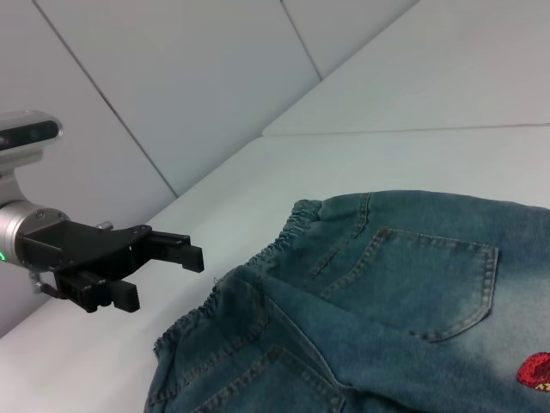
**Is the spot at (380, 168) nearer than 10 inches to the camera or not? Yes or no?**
no

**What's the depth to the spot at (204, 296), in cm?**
58.7 centimeters

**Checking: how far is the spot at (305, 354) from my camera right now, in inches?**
15.5 inches

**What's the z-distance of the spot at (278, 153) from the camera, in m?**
0.852 meters

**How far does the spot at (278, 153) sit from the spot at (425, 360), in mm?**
573 millimeters

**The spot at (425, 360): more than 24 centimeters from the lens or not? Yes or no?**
yes

